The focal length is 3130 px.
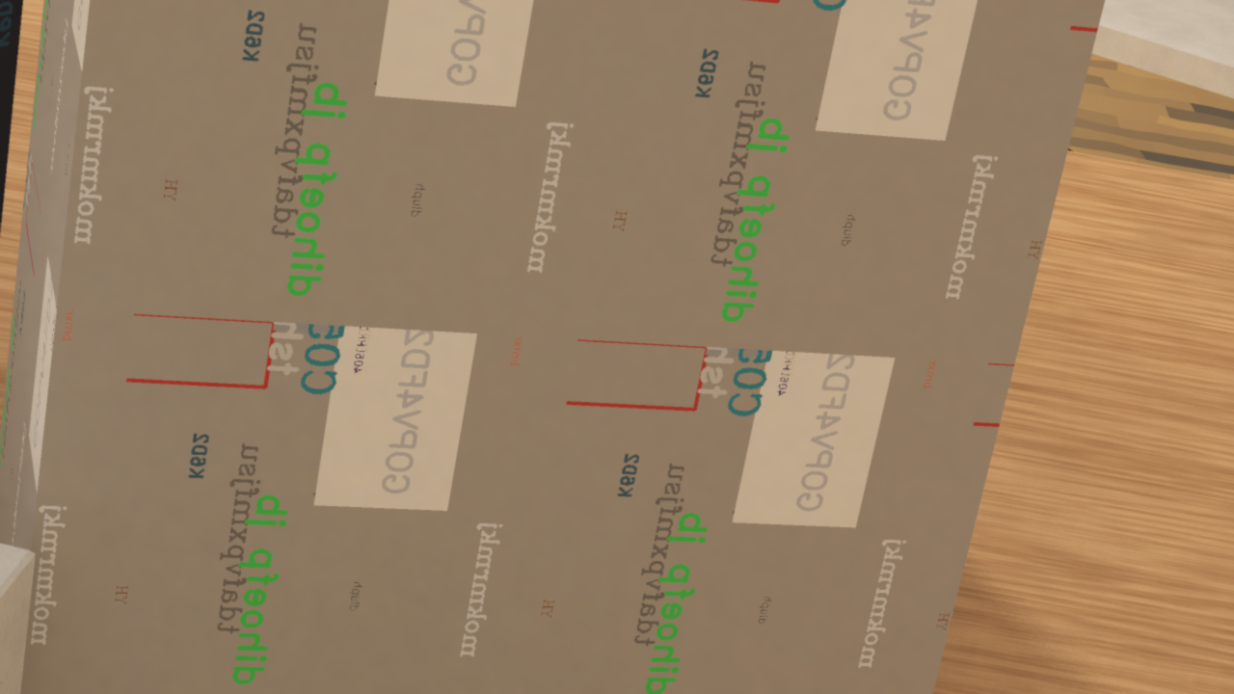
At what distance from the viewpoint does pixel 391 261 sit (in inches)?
18.22

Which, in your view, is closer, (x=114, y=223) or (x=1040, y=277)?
(x=114, y=223)

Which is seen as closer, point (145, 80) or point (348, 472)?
point (145, 80)

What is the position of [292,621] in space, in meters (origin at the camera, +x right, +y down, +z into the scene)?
(-0.050, 0.043, 0.486)

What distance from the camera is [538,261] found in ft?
1.536

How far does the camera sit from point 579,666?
502 mm

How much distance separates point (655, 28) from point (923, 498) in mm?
96

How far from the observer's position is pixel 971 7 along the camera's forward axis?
18.34 inches

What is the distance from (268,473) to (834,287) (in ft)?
0.299

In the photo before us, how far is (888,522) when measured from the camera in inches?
19.83

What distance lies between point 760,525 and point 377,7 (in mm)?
110

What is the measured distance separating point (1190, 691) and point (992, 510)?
0.077 meters

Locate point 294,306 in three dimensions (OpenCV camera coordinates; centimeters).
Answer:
(-4.8, -0.6, 46.2)

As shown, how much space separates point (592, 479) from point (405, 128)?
0.222 ft

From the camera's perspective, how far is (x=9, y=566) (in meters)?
0.458

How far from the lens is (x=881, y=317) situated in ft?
1.595

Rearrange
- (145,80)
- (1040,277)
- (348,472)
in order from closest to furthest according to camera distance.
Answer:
(145,80) < (348,472) < (1040,277)

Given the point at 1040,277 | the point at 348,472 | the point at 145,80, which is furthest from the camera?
the point at 1040,277

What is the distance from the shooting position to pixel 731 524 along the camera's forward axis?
0.497 meters

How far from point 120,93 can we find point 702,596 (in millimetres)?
128

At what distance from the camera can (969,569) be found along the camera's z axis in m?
0.674

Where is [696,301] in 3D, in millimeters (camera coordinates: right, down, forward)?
(12, -7, 477)
